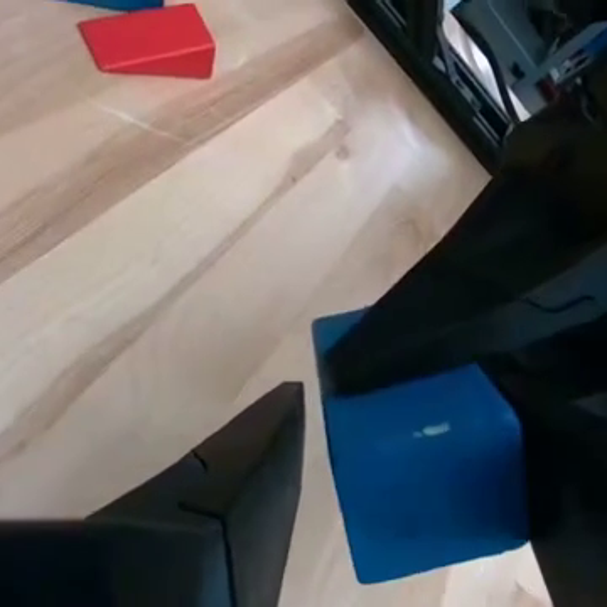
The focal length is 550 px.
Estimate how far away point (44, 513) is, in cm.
17.6
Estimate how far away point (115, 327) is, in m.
0.216
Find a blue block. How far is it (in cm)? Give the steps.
Pixel: (422, 435)
Edges: (329, 454), (515, 417)
Span in pixels = √((515 − 329)² + (454 − 417)²) = 190 px
Actual span ≈ 3.0 cm
Depth = focal length × actual span ÷ span in pixels = 550 × 3.0 ÷ 190 = 8.7 cm
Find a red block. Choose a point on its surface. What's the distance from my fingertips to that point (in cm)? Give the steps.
Where the fingertips would meet: at (394, 400), depth ≈ 10.9 cm
Red block: at (155, 42), depth ≈ 27.3 cm
Forward = object depth − fingertip depth = 27.3 − 10.9 = 16.4 cm
Right of the fingertips ≈ -10.4 cm
Down from the fingertips ≈ -15.1 cm
Straight-line distance = √(forward² + right² + down²) = √(16.4² + (-10.4)² + (-15.1)²) = 24.6 cm
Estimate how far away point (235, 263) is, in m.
0.267
